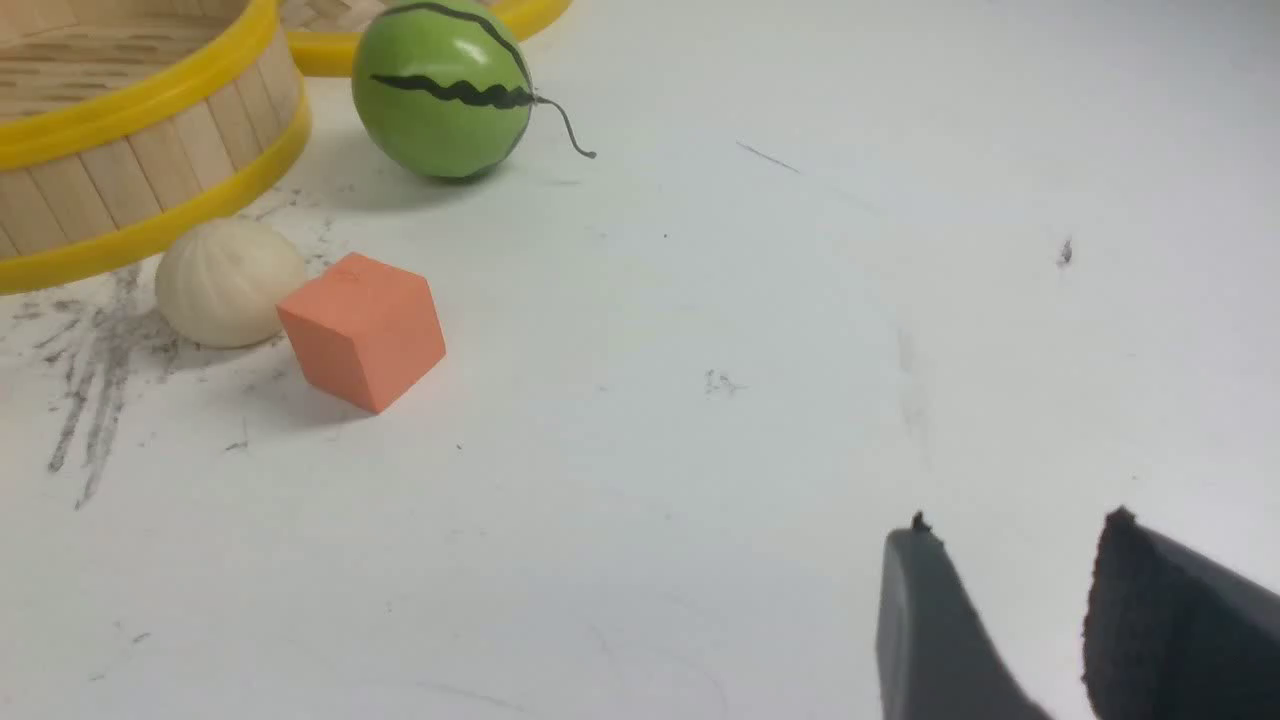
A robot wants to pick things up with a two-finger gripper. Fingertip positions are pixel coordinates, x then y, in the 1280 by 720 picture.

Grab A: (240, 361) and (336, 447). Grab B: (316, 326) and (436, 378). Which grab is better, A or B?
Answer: B

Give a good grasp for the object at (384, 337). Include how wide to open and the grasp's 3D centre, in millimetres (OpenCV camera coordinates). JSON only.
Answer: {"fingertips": [[277, 337], [476, 364]], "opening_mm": 77, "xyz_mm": [-100, -9, 321]}

